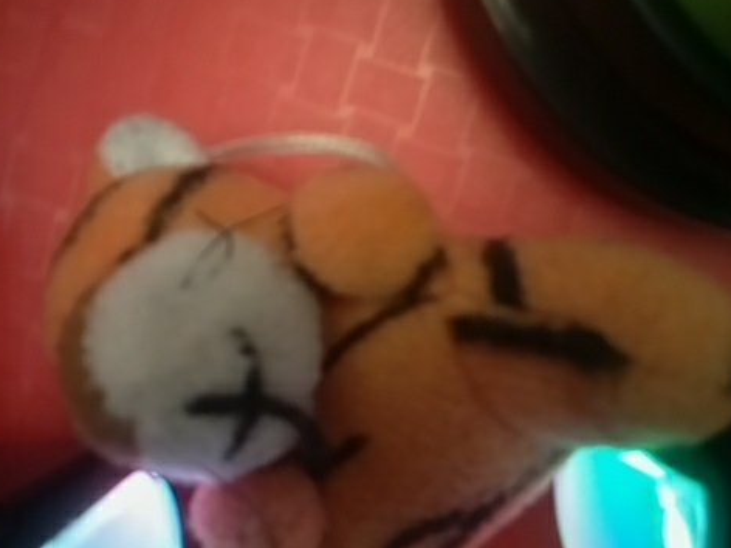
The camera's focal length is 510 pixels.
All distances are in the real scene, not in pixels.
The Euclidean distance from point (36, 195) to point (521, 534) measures 87 mm.
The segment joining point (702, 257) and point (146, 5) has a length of 90 mm.
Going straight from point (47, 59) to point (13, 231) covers 25 mm.
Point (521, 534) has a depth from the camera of 74 mm.
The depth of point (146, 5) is 71 mm.
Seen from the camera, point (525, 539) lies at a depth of 74 mm.
